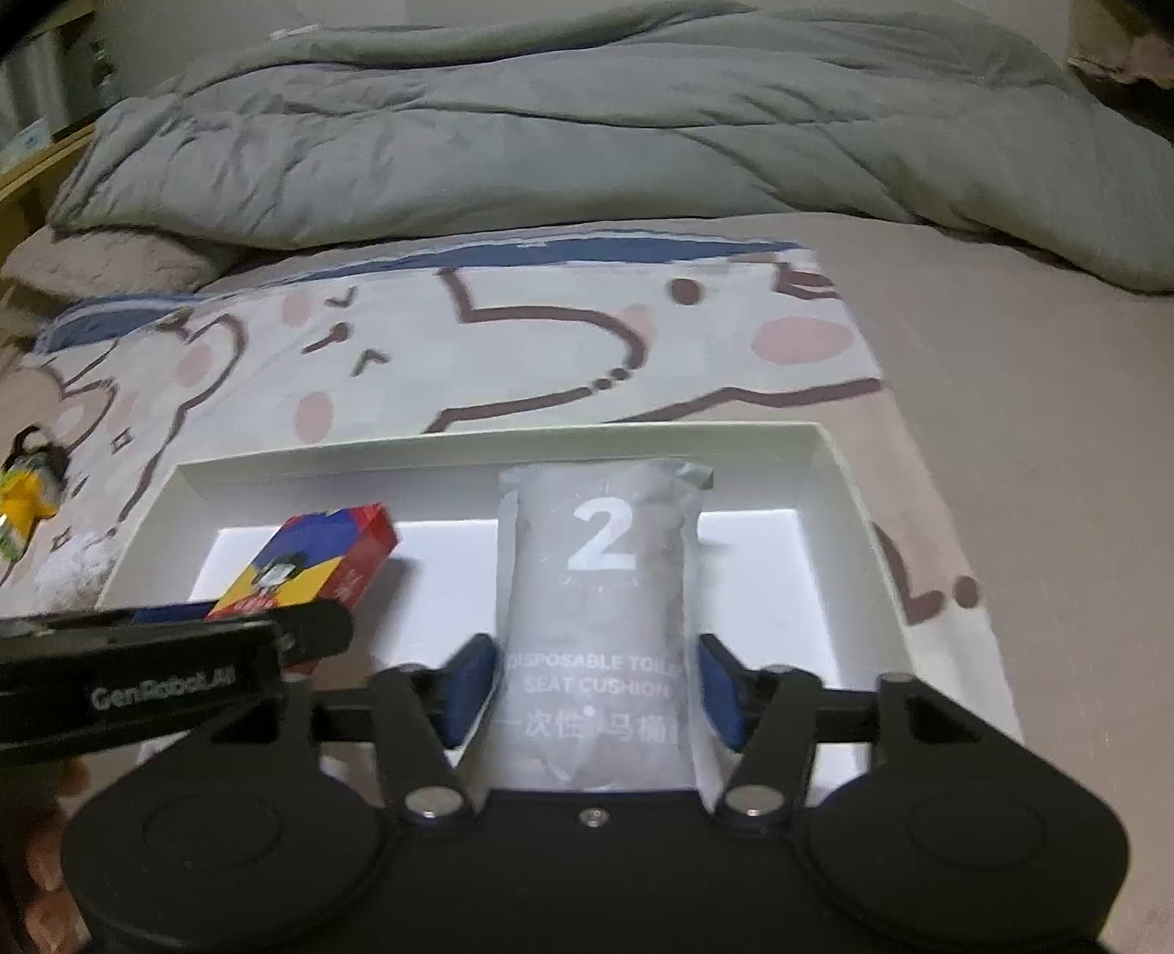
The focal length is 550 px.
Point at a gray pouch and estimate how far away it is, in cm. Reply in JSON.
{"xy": [596, 558], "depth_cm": 14.3}
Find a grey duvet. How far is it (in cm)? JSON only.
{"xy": [654, 111], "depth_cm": 45.7}
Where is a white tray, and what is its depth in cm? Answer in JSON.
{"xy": [792, 588], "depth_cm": 21.5}
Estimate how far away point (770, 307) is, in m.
0.335
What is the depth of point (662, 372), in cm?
32.1
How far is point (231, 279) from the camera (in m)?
0.540
